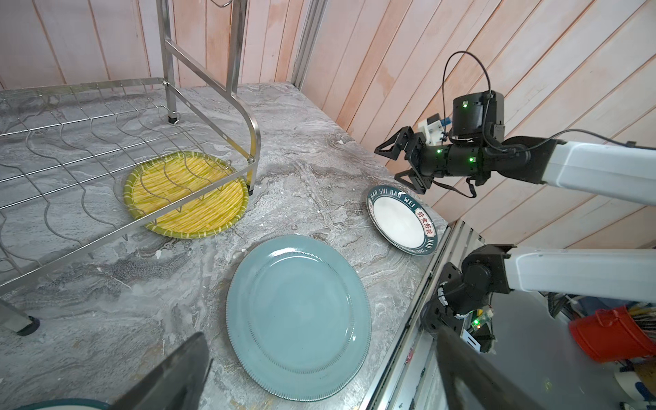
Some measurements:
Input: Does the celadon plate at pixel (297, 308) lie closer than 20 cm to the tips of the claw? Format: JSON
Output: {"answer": false}
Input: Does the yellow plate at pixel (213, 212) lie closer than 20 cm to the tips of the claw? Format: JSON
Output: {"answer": false}
